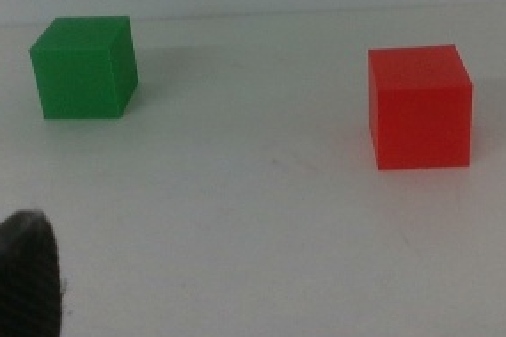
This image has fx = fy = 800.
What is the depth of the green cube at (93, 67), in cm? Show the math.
Actual span ≈ 6.8 cm
Edges: (35, 70), (136, 65)
Span in pixels = √((136 − 35)² + (70 − 65)²) = 101 px
Depth = focal length × actual span ÷ span in pixels = 800 × 6.8 ÷ 101 = 53.9 cm
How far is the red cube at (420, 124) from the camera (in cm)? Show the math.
Actual span ≈ 6.6 cm
Edges: (419, 48), (422, 167)
Span in pixels = √((422 − 419)² + (167 − 48)²) = 119 px
Depth = focal length × actual span ÷ span in pixels = 800 × 6.6 ÷ 119 = 44.4 cm
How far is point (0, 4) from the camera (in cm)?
67.2
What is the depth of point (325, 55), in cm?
58.8
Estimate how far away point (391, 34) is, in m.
0.62
